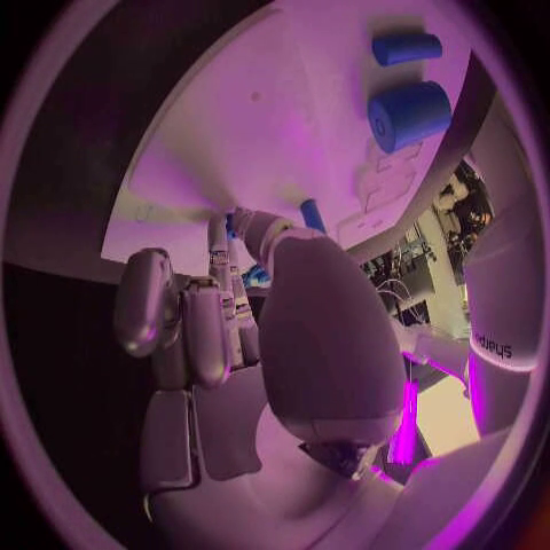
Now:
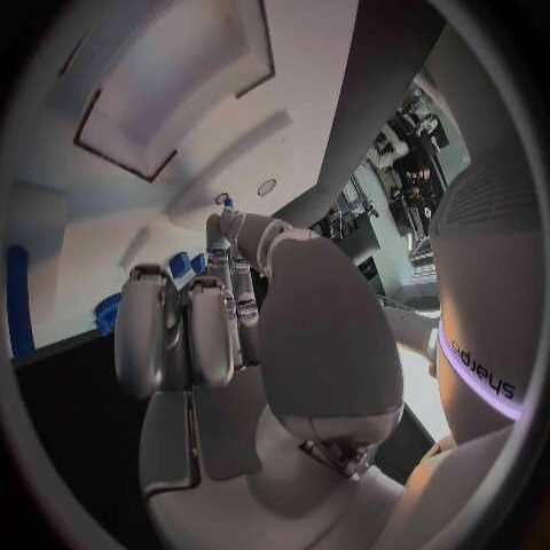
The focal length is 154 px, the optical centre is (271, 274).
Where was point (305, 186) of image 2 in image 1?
[389, 226]
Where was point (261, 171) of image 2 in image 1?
[379, 216]
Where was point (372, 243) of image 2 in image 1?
[428, 286]
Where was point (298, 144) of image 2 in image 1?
[395, 206]
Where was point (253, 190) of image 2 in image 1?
[371, 225]
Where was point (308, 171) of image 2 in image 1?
[394, 218]
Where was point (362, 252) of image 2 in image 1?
[416, 294]
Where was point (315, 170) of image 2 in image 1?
[397, 217]
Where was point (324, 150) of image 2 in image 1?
[405, 207]
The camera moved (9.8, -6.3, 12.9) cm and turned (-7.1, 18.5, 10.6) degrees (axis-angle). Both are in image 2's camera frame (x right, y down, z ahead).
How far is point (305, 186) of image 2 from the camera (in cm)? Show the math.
Match in image 1: (389, 226)
Lens distortion: too large to triangulate
Estimated depth ≈ 22.2 cm
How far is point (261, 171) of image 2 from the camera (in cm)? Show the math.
Match in image 1: (379, 216)
Lens distortion: too large to triangulate
Estimated depth ≈ 12.4 cm
